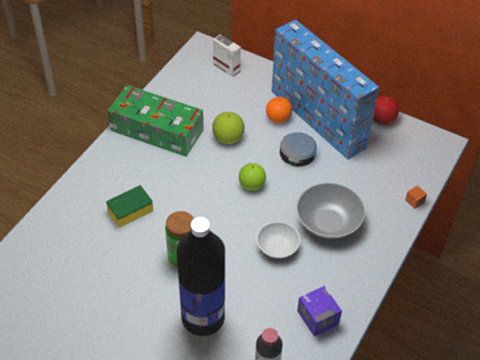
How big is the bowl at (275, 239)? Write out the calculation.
Actual size ≈ 9.1 cm
Endpoints: (256, 239), (299, 239)
Size in the image = 299 − 256 = 43 px
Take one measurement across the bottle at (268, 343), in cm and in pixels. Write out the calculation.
Actual size ≈ 4.9 cm
Endpoints: (256, 343), (282, 343)
Size in the image = 282 − 256 = 26 px
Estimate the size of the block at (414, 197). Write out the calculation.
Actual size ≈ 4.1 cm
Endpoints: (409, 203), (422, 190)
Size in the image = √((422 − 409)² + (203 − 190)²) = 18 px
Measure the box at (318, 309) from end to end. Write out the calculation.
Actual size ≈ 8.2 cm
Endpoints: (308, 293), (330, 328)
Size in the image = √((330 − 308)² + (328 − 293)²) = 41 px
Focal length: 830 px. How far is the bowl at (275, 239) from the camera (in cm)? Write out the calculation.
Depth = focal length × actual size ÷ size in the image = 830 × 9.1 ÷ 43 = 175.7 cm
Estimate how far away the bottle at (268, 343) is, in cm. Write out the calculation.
Depth = focal length × actual size ÷ size in the image = 830 × 4.9 ÷ 26 = 156.4 cm
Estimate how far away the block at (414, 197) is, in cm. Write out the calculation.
Depth = focal length × actual size ÷ size in the image = 830 × 4.1 ÷ 18 = 189.1 cm
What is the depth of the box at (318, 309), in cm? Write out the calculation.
Depth = focal length × actual size ÷ size in the image = 830 × 8.2 ÷ 41 = 166.0 cm
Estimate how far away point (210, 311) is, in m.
1.57
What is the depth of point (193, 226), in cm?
142.6
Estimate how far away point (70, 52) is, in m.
3.28
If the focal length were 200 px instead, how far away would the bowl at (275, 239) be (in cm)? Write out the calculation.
Depth = focal length × actual size ÷ size in the image = 200 × 9.1 ÷ 43 = 42.3 cm
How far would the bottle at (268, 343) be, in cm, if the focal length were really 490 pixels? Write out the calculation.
Depth = focal length × actual size ÷ size in the image = 490 × 4.9 ÷ 26 = 92.3 cm
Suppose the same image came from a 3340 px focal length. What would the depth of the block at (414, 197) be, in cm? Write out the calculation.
Depth = focal length × actual size ÷ size in the image = 3340 × 4.1 ÷ 18 = 760.8 cm
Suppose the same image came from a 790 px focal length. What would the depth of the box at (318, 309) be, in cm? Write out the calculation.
Depth = focal length × actual size ÷ size in the image = 790 × 8.2 ÷ 41 = 158.0 cm
